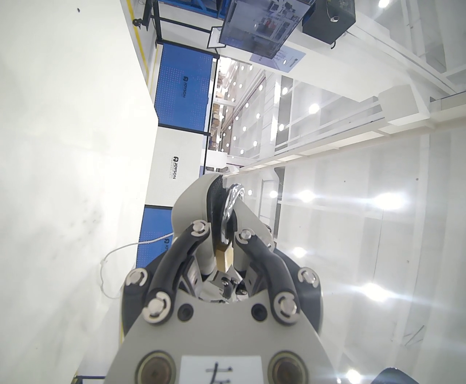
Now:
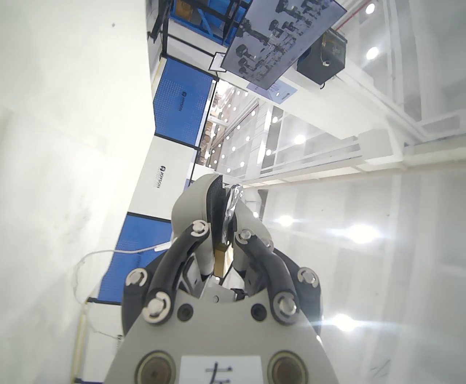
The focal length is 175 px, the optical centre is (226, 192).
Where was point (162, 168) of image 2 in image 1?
[175, 158]
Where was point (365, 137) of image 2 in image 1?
[386, 96]
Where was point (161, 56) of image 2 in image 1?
[156, 42]
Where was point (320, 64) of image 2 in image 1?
[328, 21]
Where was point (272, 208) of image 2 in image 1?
[291, 185]
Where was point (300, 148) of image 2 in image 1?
[315, 118]
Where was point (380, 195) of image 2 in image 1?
[407, 158]
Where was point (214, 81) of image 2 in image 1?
[215, 59]
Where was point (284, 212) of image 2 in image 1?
[304, 188]
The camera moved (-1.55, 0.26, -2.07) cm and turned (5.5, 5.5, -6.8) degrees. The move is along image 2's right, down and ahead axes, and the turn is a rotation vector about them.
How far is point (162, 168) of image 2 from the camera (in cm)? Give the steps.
Match in image 1: (175, 158)
Lens distortion: small
Corrected for the turn = (175, 158) rotated by (-5.5, -5.5, 6.8) degrees = (161, 167)
Parallax in x = 161 − 162 = -1 px, too small to triangulate
Depth ≈ 314.4 cm
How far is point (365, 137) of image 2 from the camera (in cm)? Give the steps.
Match in image 1: (386, 96)
Lens distortion: too large to triangulate
Depth ≈ 404.8 cm
